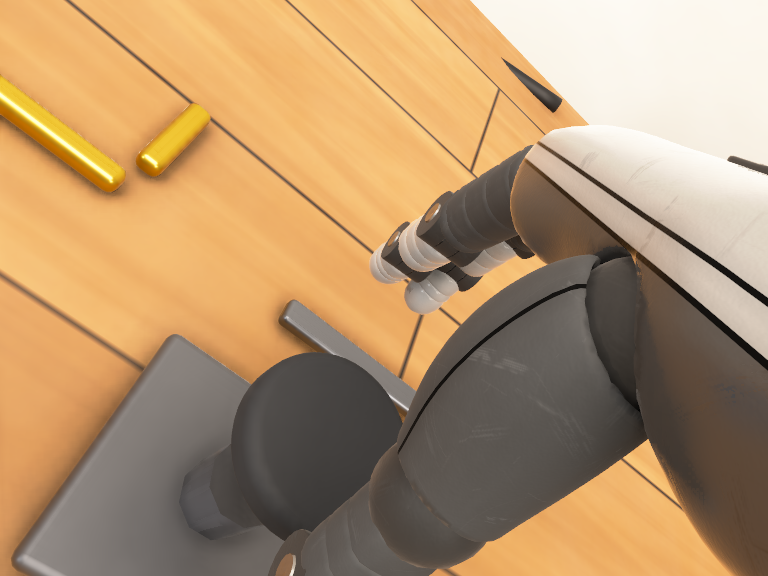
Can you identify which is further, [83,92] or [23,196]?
[83,92]

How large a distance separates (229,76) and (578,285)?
0.289 m

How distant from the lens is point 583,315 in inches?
3.23

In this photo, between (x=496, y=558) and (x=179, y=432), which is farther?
(x=496, y=558)

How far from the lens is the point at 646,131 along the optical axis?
2.672ft

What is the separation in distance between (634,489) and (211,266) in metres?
0.297

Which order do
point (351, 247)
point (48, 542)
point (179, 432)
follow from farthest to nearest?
point (351, 247), point (179, 432), point (48, 542)

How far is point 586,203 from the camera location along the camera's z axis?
99 millimetres

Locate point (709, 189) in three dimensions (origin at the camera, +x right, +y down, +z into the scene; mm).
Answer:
(42, -13, 80)

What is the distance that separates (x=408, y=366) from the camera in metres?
0.317

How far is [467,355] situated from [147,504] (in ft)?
0.494

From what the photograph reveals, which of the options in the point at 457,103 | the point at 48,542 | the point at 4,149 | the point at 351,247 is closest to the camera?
the point at 48,542

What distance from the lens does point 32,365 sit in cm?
20.8

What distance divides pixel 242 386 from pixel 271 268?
7.0 cm

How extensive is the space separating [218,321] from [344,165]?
0.135 metres

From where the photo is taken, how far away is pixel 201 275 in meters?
0.264

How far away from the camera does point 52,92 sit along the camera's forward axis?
25.9 cm

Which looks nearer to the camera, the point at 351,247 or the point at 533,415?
the point at 533,415

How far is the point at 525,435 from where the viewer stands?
85mm

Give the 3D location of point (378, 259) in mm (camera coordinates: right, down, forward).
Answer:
(-2, -9, 206)

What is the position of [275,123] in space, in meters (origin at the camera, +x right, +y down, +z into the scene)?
(-0.058, -0.089, 0.335)

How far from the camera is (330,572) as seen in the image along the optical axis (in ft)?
0.364

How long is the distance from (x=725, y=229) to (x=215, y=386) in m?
0.194
